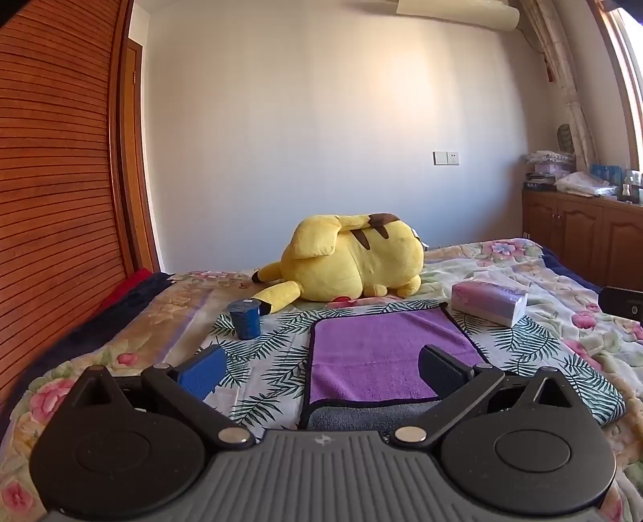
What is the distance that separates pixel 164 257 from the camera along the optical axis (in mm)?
1758

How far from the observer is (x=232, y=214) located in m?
1.681

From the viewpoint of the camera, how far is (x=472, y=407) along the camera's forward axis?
6.8 centimetres

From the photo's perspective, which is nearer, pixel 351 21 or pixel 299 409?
pixel 299 409

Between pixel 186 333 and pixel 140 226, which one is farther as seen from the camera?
pixel 140 226

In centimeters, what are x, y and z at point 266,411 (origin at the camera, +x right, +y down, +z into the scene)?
(-7.2, 16.5, 34.1)

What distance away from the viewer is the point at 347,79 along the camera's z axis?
1.447m

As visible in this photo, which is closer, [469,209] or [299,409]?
[299,409]

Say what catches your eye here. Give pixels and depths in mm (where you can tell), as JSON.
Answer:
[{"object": "purple towel", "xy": [374, 353], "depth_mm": 458}, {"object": "wooden wardrobe", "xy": [52, 181]}, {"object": "blue cup", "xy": [244, 319], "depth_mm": 532}, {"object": "tissue pack", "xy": [490, 301], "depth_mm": 507}, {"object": "yellow plush toy", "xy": [346, 261], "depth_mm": 726}, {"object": "cabinet", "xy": [583, 229]}]

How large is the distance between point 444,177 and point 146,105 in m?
1.948

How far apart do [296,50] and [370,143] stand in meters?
0.740

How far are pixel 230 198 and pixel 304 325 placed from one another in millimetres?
1305

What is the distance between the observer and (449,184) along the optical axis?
1.615 m

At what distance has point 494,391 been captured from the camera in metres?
0.074

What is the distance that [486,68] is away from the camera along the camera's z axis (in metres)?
1.367

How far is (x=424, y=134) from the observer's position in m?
1.535

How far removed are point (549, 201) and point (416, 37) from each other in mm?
1276

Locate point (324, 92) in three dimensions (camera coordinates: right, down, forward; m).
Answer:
(-0.002, -1.056, 1.473)
